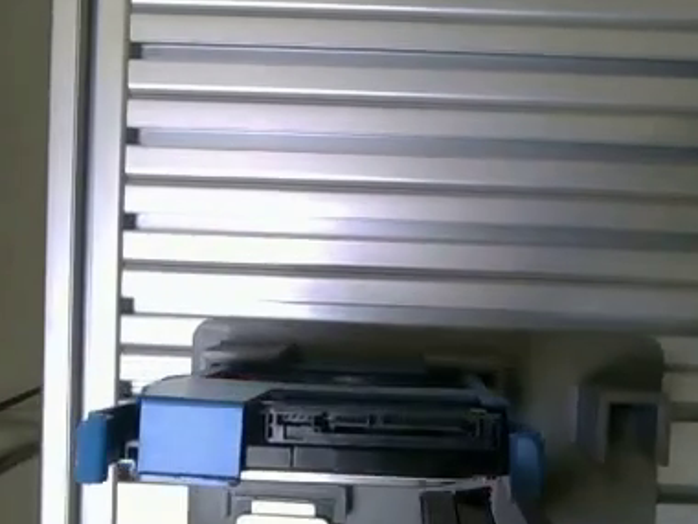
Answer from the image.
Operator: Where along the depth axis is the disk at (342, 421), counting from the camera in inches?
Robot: Close to 7.4 inches.
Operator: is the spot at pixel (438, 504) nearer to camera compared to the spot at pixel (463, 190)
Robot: yes
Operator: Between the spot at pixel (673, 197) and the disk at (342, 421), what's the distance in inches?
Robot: 9.0 inches or so.
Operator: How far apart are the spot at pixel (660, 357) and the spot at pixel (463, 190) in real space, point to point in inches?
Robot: About 4.8 inches.
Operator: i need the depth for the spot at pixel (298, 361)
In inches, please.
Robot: About 13.3 inches from the camera.
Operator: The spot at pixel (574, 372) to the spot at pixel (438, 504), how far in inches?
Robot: It's about 8.1 inches.
